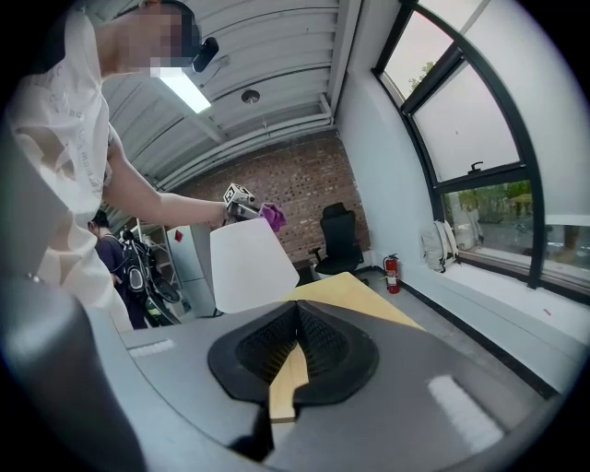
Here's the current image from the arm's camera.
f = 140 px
[request] Can you see whether the point at (299, 200) or the point at (238, 259) is farther from the camera?
A) the point at (238, 259)
B) the point at (299, 200)
[reply] B
[request] distance camera the point at (308, 151)
A) 2.1 meters
B) 1.5 meters
[reply] A
[request] Depth estimate for the point at (242, 155), please.
A) 7.7 meters
B) 2.2 meters
C) 1.2 meters
D) 4.1 meters
[reply] B
